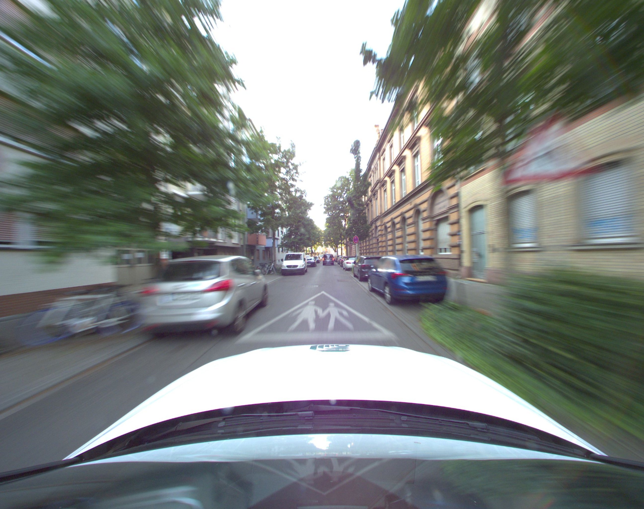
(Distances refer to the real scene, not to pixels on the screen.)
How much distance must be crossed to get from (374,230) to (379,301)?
25.1m

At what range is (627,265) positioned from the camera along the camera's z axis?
5.27 m

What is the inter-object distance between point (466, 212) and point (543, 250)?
171 inches

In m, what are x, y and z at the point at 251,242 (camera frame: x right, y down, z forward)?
(-7.83, -1.10, 25.28)

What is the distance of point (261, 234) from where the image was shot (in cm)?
2599

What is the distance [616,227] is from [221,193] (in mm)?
9671

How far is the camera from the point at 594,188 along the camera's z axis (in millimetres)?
6025

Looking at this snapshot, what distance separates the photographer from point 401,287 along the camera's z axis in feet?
21.6

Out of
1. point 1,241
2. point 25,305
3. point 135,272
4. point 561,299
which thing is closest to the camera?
point 561,299

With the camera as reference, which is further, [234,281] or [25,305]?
[25,305]

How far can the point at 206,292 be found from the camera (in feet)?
14.4

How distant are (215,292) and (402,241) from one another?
62.1 ft

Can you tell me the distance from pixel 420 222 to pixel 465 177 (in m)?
13.5

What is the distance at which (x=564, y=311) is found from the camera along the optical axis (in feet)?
7.33

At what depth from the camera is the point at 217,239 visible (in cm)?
1549

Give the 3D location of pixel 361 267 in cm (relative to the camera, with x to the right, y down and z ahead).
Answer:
(196, 78, 1335)

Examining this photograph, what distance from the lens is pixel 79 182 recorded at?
565 centimetres

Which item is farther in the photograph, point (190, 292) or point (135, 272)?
point (135, 272)

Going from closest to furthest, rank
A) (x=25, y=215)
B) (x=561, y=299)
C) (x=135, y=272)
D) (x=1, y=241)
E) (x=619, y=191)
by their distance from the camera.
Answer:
(x=561, y=299) → (x=25, y=215) → (x=619, y=191) → (x=1, y=241) → (x=135, y=272)

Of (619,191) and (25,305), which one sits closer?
(619,191)

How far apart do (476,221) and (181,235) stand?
12.2 metres

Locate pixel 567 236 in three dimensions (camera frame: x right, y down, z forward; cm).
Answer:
(657, -45, 657)

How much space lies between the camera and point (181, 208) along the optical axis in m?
6.90
